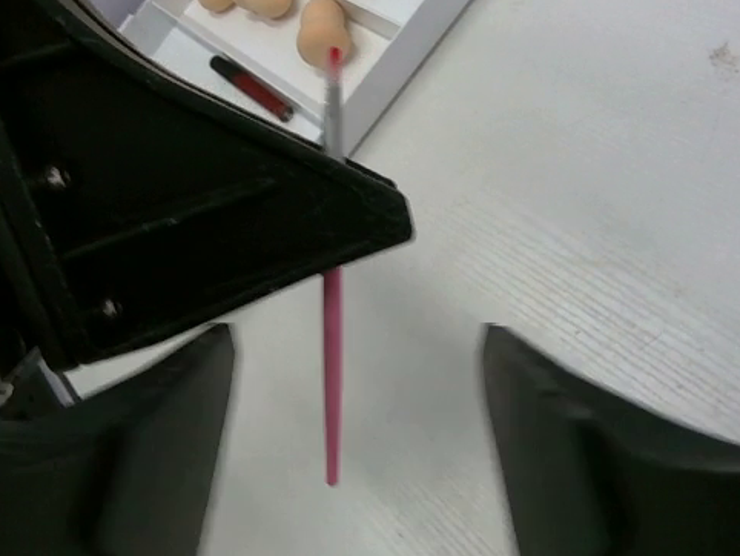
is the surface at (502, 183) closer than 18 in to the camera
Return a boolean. true
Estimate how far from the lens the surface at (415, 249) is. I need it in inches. 14.9 in
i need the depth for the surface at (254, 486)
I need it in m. 0.382 m
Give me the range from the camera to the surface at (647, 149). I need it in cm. 33.2 cm
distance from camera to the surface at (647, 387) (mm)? 301 mm
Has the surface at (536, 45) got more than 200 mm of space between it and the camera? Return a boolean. true
